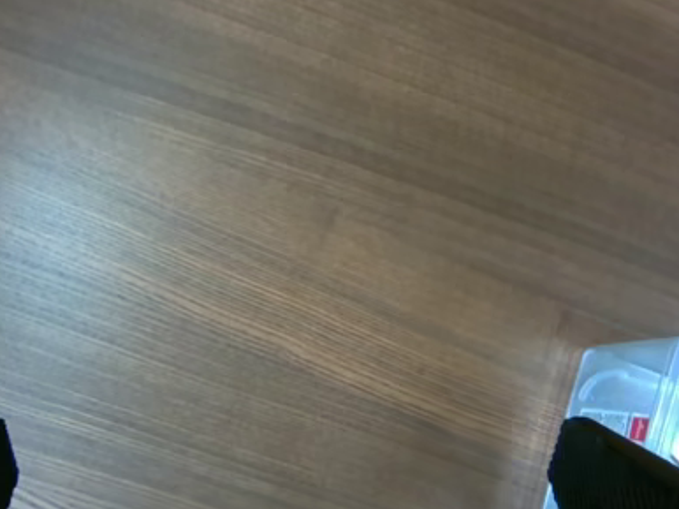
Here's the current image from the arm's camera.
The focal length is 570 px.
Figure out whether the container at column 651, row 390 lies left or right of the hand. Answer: Right.
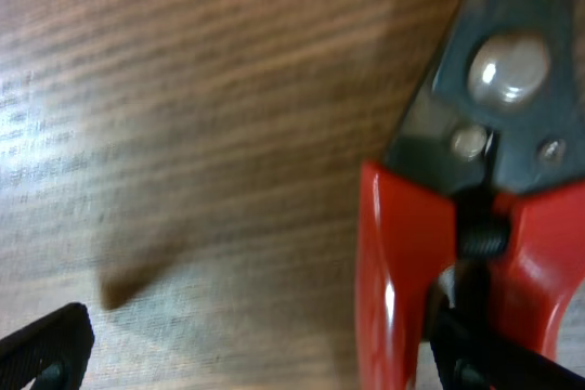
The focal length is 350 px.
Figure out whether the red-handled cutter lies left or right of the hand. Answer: Right.
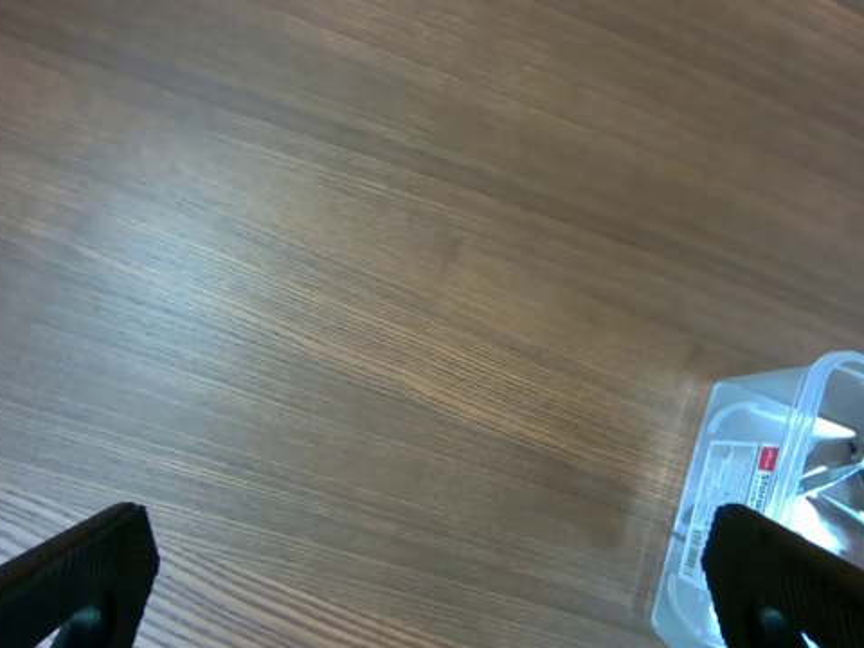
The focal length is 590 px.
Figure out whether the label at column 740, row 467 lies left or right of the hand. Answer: Right.
